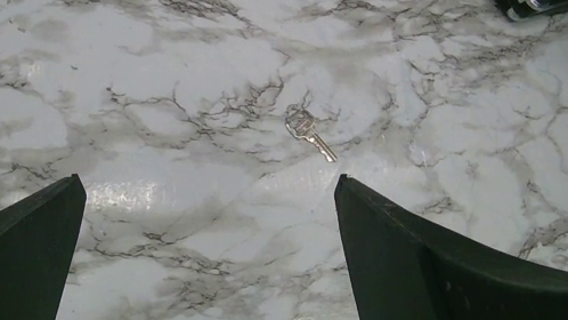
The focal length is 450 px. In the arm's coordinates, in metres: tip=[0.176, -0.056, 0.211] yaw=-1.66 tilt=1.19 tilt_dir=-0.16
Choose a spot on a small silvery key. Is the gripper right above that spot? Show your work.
Small silvery key: pixel (321, 148)
Spot straight below the gripper: (176, 239)
Offset right in the image ≈ 0.121 m
Offset up in the image ≈ 0.077 m
Image right, in the arm's axes = (cos(yaw), sin(yaw)) = (cos(-1.66), sin(-1.66)) = (-0.089, -0.996)
Image up, in the arm's axes = (-sin(yaw), cos(yaw)) = (0.996, -0.089)
Move = offset right · image right + offset up · image up = 0.121 · (-0.089, -0.996) + 0.077 · (0.996, -0.089) = (0.066, -0.127) m
Goal = tip + move = (0.176, -0.056) + (0.066, -0.127) = (0.242, -0.183) m
Length of the move = √(0.066² + (-0.127)²) = 0.143 m
Lined up (within 0.02 m)? 0.143 ≥ 0.02, so no
